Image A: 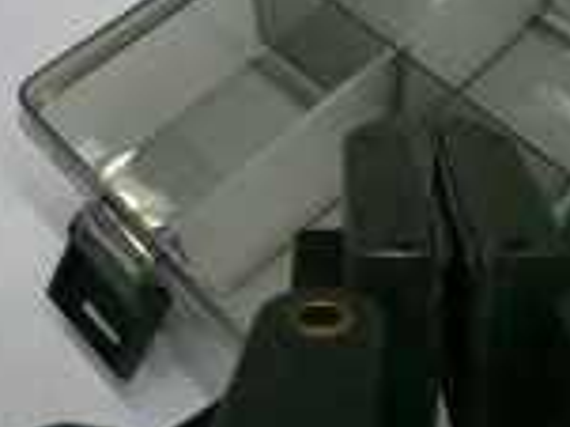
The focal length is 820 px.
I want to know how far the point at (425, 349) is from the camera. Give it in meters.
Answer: roughly 0.080 meters
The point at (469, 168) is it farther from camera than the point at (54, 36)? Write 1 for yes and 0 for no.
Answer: 0
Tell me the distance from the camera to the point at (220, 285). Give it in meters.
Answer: roughly 0.182 meters
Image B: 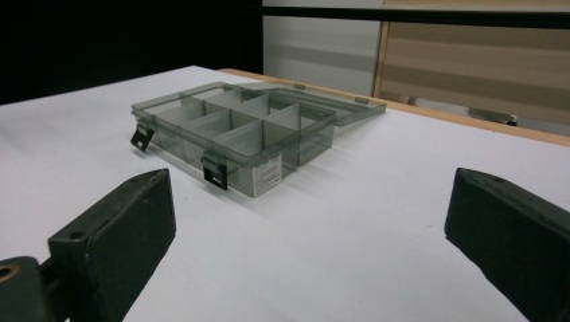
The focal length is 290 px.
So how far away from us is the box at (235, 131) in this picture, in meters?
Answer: roughly 0.266 meters
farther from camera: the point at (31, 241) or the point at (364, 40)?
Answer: the point at (364, 40)
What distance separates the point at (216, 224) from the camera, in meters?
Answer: roughly 0.216 meters
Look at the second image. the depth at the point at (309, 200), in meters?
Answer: roughly 0.241 meters
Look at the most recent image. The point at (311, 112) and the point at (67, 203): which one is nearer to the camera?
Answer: the point at (67, 203)
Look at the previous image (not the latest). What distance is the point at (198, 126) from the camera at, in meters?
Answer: roughly 0.213 meters
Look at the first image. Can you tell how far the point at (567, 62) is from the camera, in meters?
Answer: roughly 0.212 meters
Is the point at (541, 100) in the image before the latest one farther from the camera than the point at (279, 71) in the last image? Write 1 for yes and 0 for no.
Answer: 0
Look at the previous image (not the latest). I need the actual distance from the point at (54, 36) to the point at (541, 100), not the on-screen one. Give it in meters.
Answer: roughly 0.136 meters
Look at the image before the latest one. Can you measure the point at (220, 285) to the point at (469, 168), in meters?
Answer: roughly 0.099 meters
